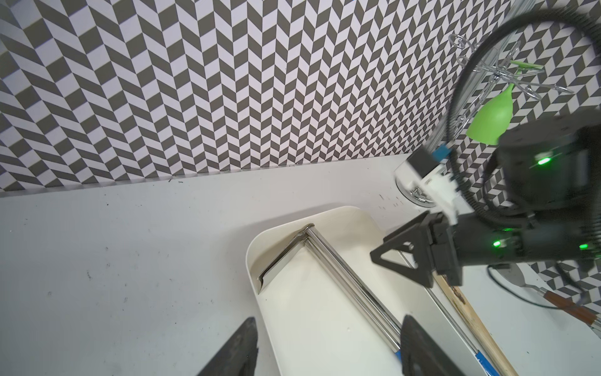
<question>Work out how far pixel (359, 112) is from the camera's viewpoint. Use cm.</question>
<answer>approx. 62 centimeters</answer>
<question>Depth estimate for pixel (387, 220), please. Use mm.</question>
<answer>approx. 565 millimeters</answer>
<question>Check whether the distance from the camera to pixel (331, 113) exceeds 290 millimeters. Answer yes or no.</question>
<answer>yes</answer>
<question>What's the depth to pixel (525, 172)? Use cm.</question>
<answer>approx. 18 centimeters</answer>
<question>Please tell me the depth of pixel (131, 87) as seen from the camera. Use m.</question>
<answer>approx. 0.37 meters</answer>
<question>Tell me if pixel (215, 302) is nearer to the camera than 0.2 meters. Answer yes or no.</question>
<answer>no</answer>
